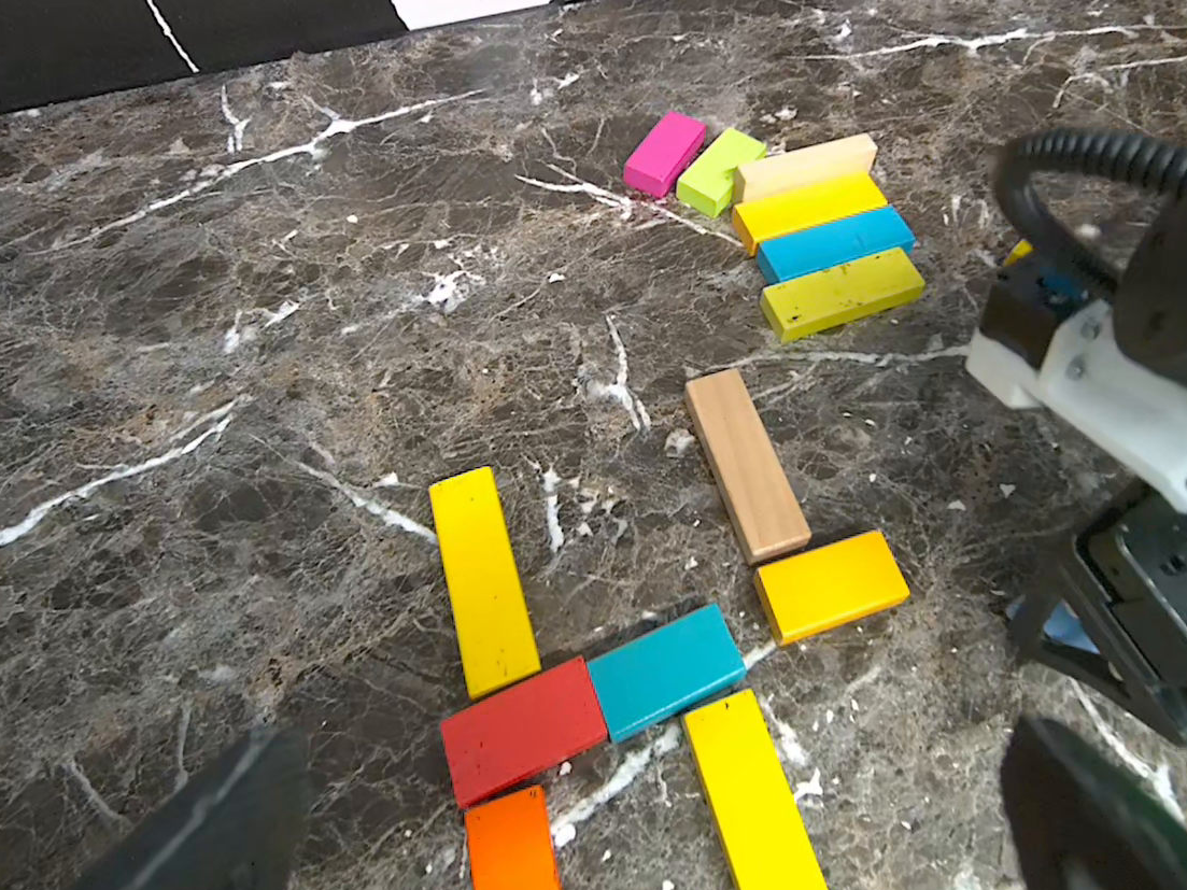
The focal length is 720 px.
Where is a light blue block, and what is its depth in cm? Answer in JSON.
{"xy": [678, 664], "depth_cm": 29.2}
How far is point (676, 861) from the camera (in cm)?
26.9
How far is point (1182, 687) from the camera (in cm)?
21.7
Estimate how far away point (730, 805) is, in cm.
26.7
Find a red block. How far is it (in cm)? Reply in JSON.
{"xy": [527, 726], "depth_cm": 27.9}
